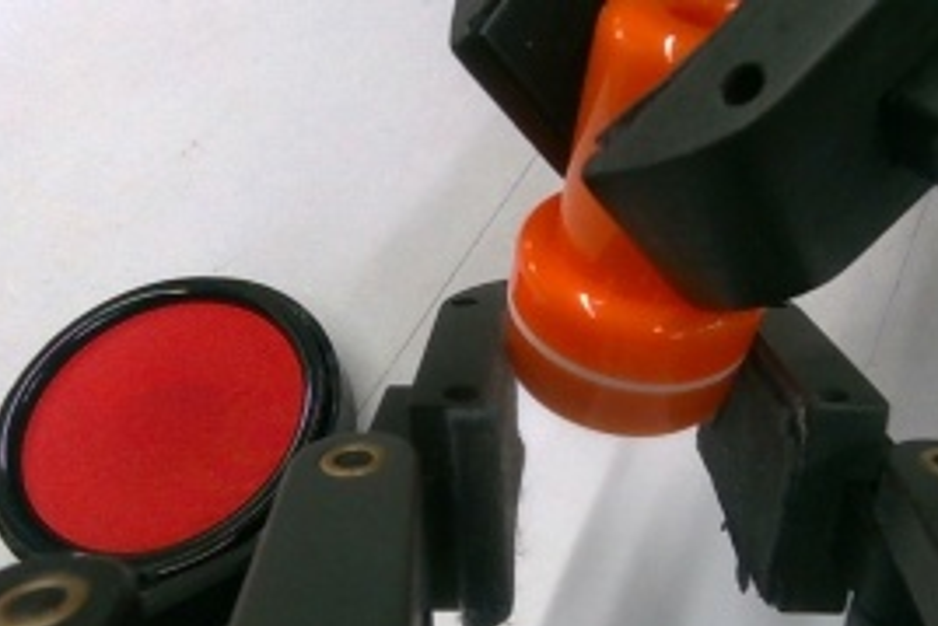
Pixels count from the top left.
[request] If the arm carries something sideways from the orange cap near (624,354) to the red disc, which direction does it move across the picture, right or left?
[reply] left
[request] To get the orange cap near (624,354) sliding away from the red disc, which side of it do I hit, left or right, camera view?
[reply] left
